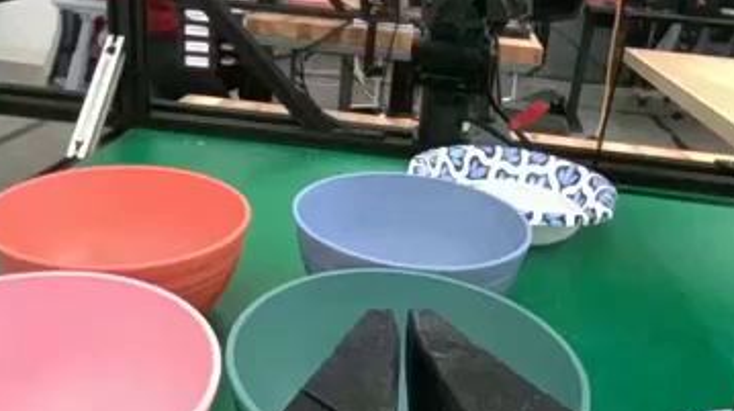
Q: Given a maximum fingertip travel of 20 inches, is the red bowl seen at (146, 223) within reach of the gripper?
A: Yes.
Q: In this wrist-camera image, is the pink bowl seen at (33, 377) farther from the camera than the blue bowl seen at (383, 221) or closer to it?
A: closer
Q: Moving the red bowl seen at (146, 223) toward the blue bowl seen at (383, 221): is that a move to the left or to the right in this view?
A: right
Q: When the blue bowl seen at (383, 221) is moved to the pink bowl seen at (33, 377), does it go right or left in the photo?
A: left
